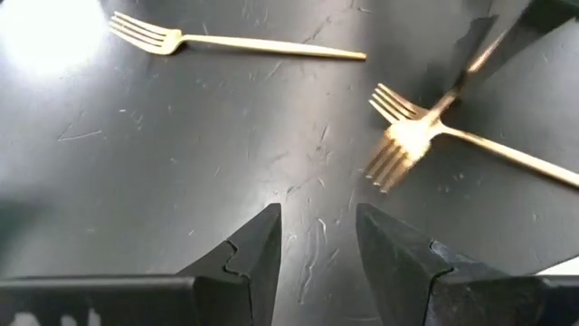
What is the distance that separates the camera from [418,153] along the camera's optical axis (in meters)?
0.188

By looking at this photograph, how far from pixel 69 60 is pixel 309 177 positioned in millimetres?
249

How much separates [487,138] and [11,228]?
33.7 centimetres

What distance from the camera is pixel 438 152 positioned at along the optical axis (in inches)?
7.47

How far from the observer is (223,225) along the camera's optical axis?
19.1cm

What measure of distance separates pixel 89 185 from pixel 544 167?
0.306 metres

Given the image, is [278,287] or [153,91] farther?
[153,91]

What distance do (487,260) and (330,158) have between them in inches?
4.24

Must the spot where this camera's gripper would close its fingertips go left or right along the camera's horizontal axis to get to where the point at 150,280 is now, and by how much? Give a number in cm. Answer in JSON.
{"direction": "left", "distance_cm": 2.7}

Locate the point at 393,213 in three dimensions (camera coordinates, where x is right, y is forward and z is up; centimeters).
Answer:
(6.2, 18.0, -2.9)

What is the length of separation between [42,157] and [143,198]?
0.329 feet

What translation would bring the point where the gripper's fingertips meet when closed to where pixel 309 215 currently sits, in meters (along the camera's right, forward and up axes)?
(0.001, 0.076, -0.012)

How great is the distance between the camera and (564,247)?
0.161 metres

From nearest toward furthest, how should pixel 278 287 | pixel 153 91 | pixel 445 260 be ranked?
pixel 445 260 < pixel 278 287 < pixel 153 91

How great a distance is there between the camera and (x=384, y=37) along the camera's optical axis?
22.9 centimetres

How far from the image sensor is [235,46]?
0.244m

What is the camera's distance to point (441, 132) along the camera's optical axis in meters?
0.193

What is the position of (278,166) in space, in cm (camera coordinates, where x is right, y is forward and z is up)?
(-1.0, 20.1, 0.0)

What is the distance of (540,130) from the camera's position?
0.187 m

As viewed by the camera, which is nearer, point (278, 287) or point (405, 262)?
point (405, 262)

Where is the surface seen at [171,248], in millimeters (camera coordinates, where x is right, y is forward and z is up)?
(-79, 190, -54)

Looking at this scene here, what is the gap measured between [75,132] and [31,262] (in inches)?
3.90

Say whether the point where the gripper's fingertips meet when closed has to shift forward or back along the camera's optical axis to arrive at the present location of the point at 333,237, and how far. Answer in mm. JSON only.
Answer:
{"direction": "forward", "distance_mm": 69}

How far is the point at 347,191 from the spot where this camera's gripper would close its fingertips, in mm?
83

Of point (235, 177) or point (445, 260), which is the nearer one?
point (445, 260)

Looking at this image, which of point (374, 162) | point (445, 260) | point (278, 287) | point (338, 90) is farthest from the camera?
point (338, 90)

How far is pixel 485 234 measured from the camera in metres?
0.168
